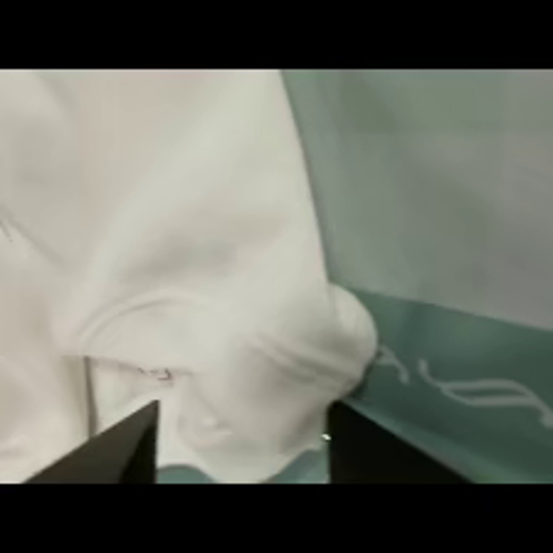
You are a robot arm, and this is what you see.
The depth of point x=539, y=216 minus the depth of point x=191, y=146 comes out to -2.3 in.
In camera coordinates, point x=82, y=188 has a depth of 8.6 in.
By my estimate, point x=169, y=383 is 7.9 in from the camera.
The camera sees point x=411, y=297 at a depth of 5.6 in.
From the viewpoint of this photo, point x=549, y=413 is 5.0 in away.
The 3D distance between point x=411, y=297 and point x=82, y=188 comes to 5.4 in.
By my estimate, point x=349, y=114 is 5.4 in from the camera.
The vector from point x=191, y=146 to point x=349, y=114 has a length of 2.2 in.
